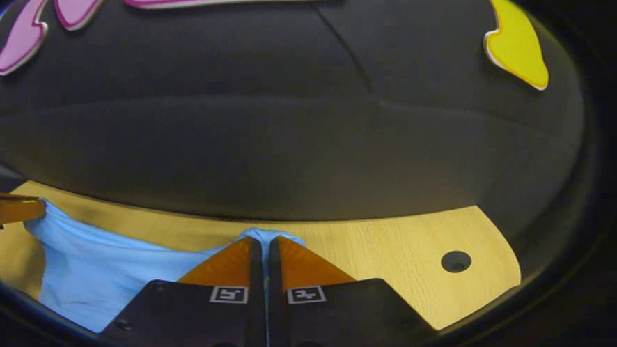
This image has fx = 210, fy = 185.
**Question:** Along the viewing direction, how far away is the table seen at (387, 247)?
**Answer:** Somewhere near 29.3 centimeters.

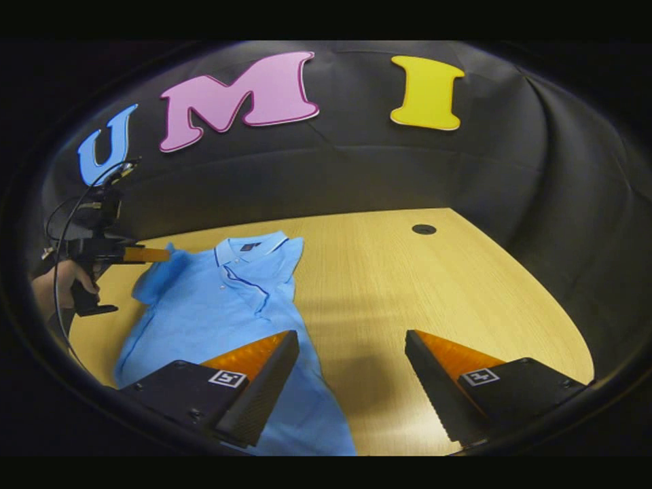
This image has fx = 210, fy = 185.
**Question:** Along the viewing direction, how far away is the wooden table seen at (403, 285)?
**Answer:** Somewhere near 28.6 centimeters.

